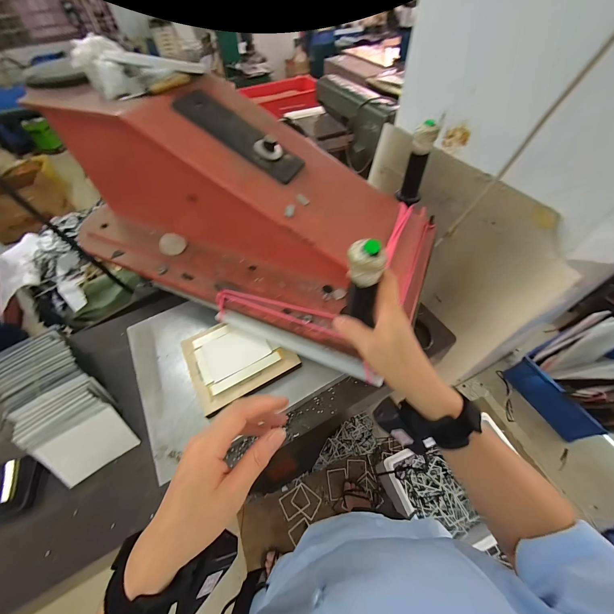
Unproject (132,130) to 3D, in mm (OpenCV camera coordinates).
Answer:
(-238, -241, 363)

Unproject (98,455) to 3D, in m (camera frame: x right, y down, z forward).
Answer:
(-0.325, 0.231, 0.415)

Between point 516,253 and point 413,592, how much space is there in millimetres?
618

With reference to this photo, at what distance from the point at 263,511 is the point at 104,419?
0.932 metres

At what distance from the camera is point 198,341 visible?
0.494 meters

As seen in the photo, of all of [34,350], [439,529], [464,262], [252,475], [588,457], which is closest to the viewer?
[252,475]

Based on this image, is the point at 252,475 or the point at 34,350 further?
the point at 34,350

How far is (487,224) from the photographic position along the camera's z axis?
580 mm

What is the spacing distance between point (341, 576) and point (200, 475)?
17.5 cm

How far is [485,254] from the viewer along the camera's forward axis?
0.626 metres

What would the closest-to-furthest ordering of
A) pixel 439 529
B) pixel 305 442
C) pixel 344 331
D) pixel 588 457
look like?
pixel 344 331 → pixel 439 529 → pixel 305 442 → pixel 588 457

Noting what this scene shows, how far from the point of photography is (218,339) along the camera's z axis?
0.493 meters

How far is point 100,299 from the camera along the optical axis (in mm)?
978

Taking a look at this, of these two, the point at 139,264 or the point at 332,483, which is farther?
the point at 332,483

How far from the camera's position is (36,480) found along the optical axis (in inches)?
16.08

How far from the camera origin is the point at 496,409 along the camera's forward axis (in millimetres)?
1360

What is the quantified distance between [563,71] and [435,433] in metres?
0.571

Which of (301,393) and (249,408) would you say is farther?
(301,393)

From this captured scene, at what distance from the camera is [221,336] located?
497mm

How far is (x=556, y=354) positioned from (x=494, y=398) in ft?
1.162

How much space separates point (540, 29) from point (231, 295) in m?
0.650

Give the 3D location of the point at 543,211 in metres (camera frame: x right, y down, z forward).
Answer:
(0.435, -0.176, 0.490)

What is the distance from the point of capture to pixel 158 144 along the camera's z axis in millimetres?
366
